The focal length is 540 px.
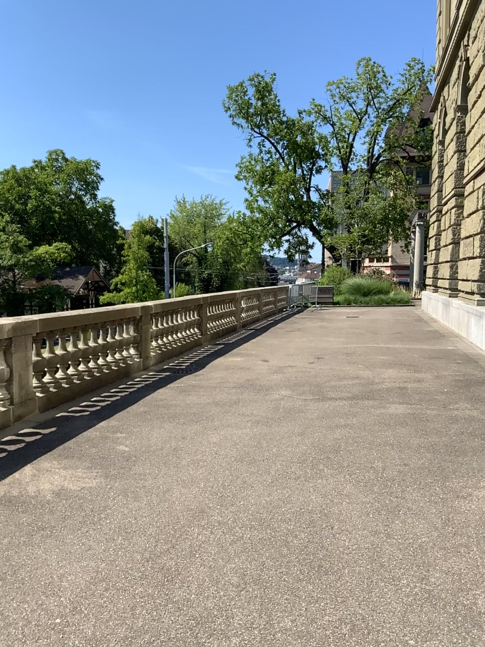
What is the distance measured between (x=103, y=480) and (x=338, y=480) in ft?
5.56

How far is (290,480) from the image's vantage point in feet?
12.7

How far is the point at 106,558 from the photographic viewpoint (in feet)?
9.27

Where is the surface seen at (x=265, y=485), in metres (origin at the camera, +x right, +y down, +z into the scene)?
(0.17, 1.17, 3.76)

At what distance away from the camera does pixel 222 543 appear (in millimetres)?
2959

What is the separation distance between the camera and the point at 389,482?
3.77 meters

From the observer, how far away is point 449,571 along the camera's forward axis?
2.66 meters

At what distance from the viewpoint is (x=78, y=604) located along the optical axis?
2426 mm

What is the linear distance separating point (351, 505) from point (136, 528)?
1.33m

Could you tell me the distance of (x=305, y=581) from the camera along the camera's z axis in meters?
2.57

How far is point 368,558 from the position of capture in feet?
9.11

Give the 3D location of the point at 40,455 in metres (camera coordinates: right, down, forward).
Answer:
(-1.75, 1.21, 4.71)

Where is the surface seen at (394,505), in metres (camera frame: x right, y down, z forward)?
(0.96, 1.19, 3.39)

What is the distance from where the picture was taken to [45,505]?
3.55 m

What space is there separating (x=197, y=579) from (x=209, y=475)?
1350mm
